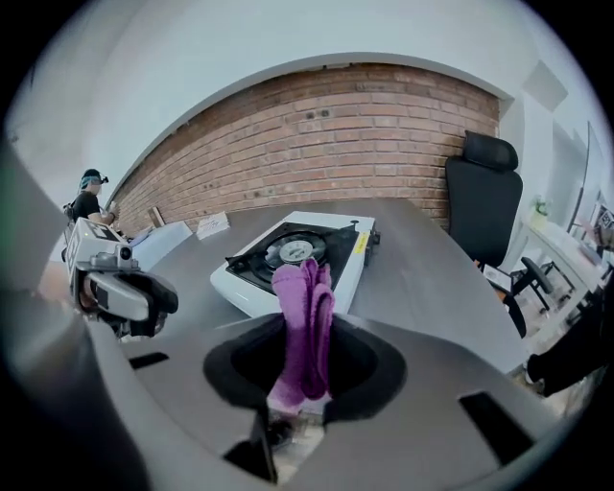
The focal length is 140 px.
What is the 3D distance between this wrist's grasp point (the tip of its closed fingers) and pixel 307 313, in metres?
0.019

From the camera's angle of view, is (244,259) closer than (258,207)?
Yes

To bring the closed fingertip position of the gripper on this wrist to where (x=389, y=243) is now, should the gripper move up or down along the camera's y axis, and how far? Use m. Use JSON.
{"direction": "up", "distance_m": 0.054}

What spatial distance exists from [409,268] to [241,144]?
958 millimetres

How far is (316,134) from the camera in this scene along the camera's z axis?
0.613 m

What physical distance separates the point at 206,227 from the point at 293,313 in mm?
776

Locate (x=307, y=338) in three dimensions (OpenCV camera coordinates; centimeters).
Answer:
(0.2, 6.1, 8.3)

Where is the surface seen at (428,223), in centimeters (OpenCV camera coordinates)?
(46.1, -7.3, 44.3)

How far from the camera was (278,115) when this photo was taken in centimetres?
58.4

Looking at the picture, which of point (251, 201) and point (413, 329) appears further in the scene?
point (251, 201)

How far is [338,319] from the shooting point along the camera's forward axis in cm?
8.5

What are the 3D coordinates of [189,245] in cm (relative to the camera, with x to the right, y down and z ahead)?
(-57.4, 1.3, 60.9)

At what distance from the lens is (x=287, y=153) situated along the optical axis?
691 millimetres

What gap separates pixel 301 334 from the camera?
0.083m

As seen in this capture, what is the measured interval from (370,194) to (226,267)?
29.60 inches

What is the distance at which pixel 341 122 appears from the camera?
55.9 centimetres

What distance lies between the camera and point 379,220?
0.518 m

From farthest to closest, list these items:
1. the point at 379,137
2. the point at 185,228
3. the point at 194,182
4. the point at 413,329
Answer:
the point at 185,228
the point at 194,182
the point at 379,137
the point at 413,329

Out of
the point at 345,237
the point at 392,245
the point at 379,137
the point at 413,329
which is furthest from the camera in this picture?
the point at 379,137

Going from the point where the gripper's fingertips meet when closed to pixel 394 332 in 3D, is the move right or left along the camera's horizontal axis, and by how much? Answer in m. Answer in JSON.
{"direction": "right", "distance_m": 0.054}

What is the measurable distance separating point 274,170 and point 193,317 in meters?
0.763

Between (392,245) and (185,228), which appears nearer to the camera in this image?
(392,245)

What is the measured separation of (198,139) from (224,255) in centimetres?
85.9

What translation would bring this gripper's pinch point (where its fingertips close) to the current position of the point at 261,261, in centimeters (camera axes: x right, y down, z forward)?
(-7.9, -1.7, 17.3)

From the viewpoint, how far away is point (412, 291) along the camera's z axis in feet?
0.821

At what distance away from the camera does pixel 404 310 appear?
8.76 inches

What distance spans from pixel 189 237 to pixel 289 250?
75.0 cm
